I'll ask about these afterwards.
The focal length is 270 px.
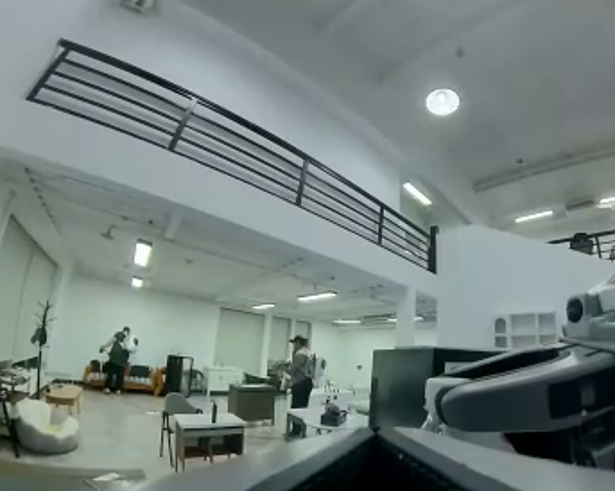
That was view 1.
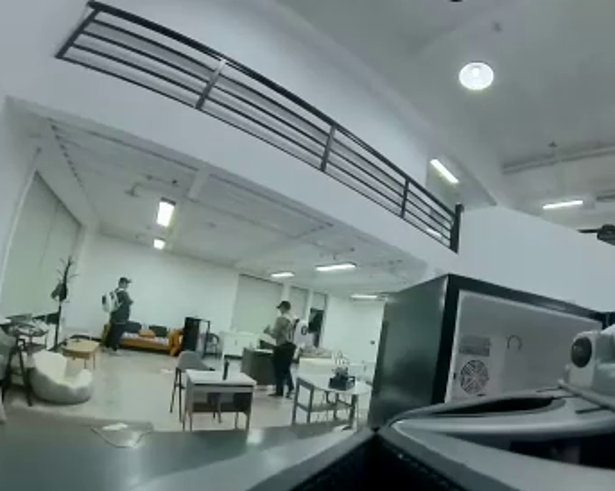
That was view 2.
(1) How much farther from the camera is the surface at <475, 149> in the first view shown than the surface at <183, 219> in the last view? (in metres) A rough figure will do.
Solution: 0.7 meters
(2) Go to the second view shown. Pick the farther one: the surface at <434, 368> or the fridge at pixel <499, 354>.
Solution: The fridge at pixel <499, 354>
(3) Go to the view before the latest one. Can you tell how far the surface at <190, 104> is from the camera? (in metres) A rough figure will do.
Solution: Roughly 3.0 meters
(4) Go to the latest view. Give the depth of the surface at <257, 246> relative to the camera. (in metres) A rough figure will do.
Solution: Roughly 5.5 meters
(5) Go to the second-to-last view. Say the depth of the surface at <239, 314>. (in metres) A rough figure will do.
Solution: Roughly 7.1 meters
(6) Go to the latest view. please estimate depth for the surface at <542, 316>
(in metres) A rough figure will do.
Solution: Roughly 0.4 meters
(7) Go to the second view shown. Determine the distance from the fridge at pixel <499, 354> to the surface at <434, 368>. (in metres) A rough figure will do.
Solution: Roughly 0.4 meters
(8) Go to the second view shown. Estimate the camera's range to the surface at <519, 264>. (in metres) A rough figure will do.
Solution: Roughly 3.5 meters
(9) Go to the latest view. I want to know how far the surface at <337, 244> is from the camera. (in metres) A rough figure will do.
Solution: Roughly 4.6 meters
